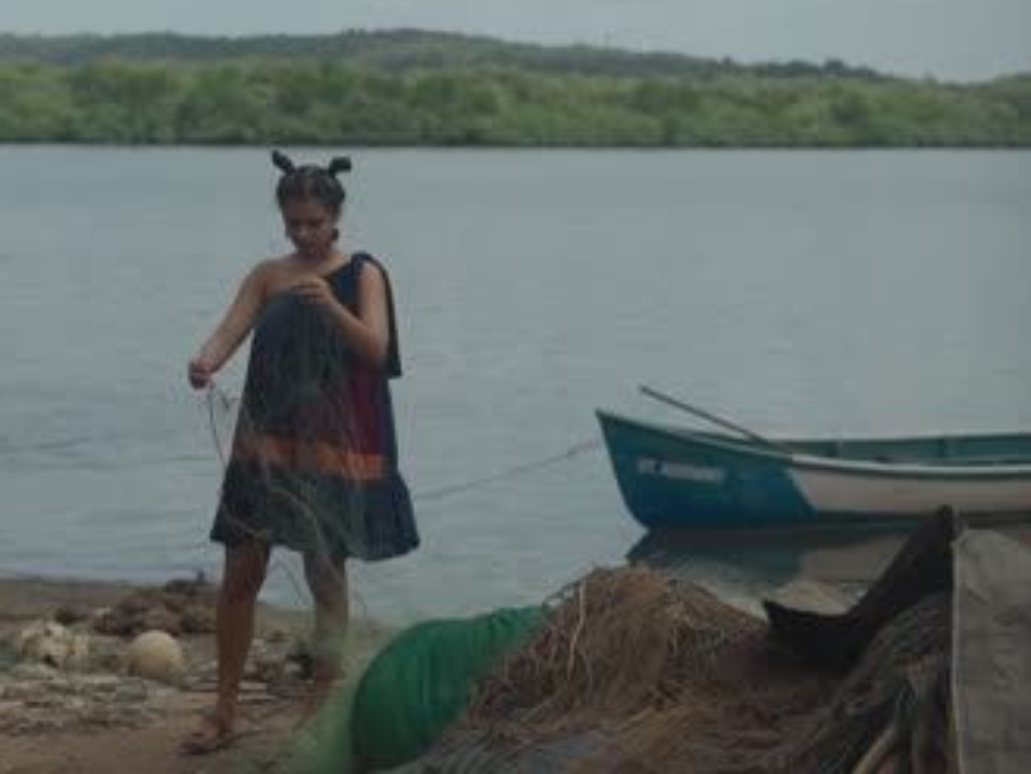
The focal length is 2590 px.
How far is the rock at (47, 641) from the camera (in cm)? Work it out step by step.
Edge pixels: (16, 636), (89, 652)
Actual size ≈ 26.2 cm
Size in pixels = √((89 − 16)² + (652 − 636)²) = 75 px
Depth = focal length × actual size / size in pixels = 2590 × 26.2 / 75 = 904.8 cm
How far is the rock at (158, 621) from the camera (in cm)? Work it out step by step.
Edge pixels: (140, 618), (181, 624)
Actual size ≈ 16.6 cm
Size in pixels = √((181 − 140)² + (624 − 618)²) = 41 px
Depth = focal length × actual size / size in pixels = 2590 × 16.6 / 41 = 1048.6 cm
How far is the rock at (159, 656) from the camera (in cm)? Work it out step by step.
Edge pixels: (125, 657), (185, 657)
Actual size ≈ 20.3 cm
Size in pixels = 185 − 125 = 60 px
Depth = focal length × actual size / size in pixels = 2590 × 20.3 / 60 = 876.3 cm
